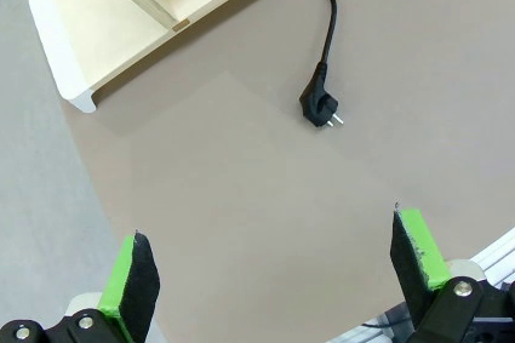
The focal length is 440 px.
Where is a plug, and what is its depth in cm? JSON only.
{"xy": [318, 106], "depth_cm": 47.0}
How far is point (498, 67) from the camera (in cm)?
44.2
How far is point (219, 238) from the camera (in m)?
0.502
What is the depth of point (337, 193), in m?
0.473
